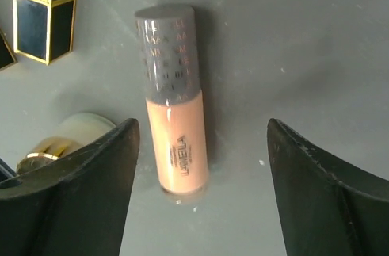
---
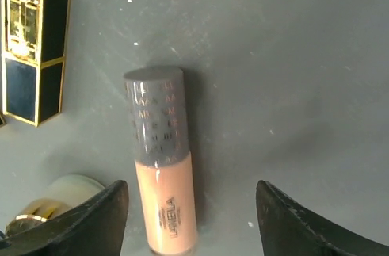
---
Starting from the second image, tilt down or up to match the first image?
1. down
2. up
1
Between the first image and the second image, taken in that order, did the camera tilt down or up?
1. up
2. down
1
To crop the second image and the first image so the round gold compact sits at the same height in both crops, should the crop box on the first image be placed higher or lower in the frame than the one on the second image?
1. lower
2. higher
2
